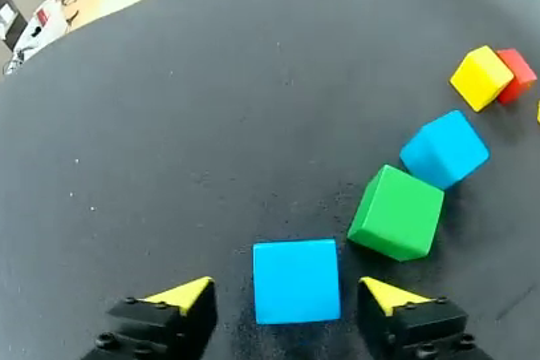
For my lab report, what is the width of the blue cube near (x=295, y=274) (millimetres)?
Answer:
Approx. 29 millimetres.
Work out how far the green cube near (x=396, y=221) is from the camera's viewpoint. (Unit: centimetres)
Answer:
Approx. 10.4 centimetres.
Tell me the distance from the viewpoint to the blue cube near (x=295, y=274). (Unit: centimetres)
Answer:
Approx. 9.5 centimetres.
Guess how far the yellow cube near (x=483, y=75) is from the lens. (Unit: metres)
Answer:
Approx. 0.140 metres.
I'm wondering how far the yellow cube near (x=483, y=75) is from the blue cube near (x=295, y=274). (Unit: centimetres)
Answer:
Approx. 16.3 centimetres.
